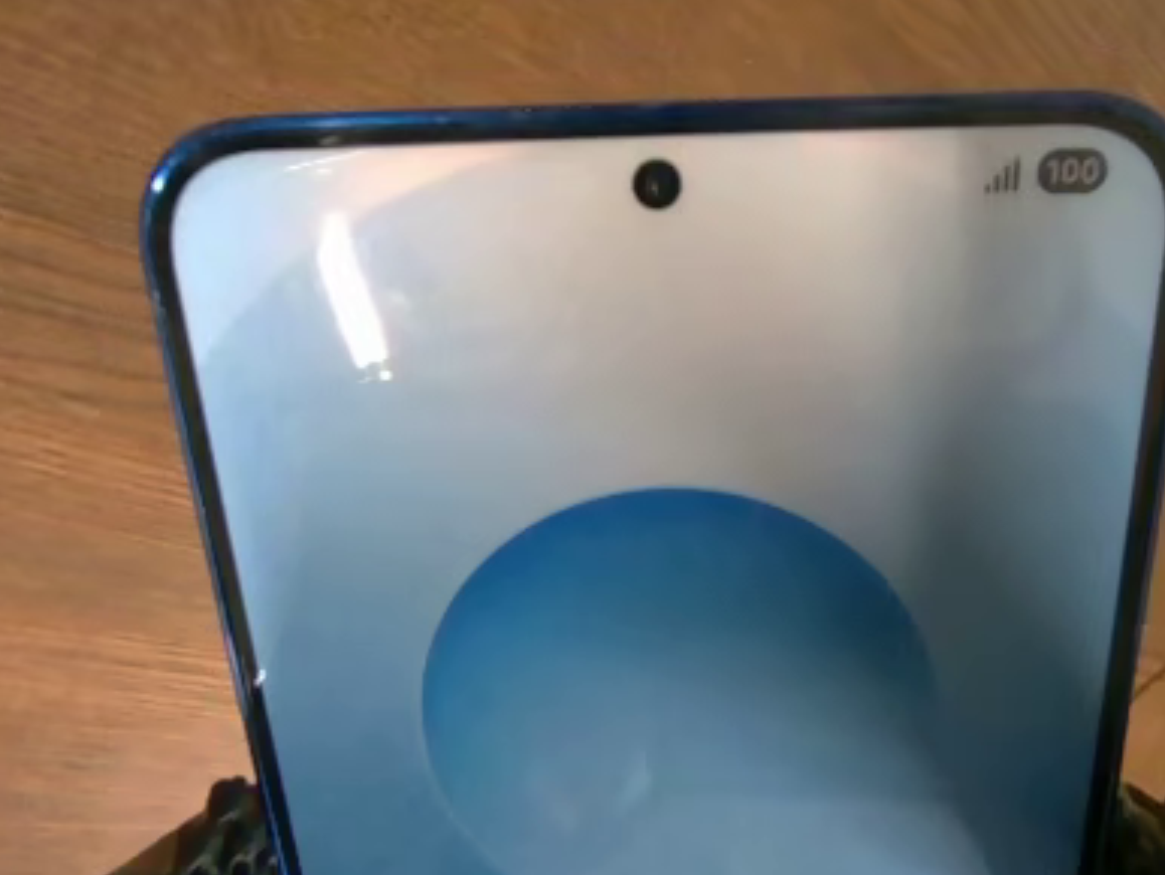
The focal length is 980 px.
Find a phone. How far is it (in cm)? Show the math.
Pixel: (677, 384)
Edge pixels: (218, 585), (1148, 559)
Size in the image = √((1148 − 218)² + (585 − 559)²) = 930 px
Actual size ≈ 7.5 cm
Distance = focal length × actual size / size in the image = 980 × 7.5 / 930 = 7.9 cm
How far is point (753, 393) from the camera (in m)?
0.074
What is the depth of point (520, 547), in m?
0.079
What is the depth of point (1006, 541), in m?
0.077
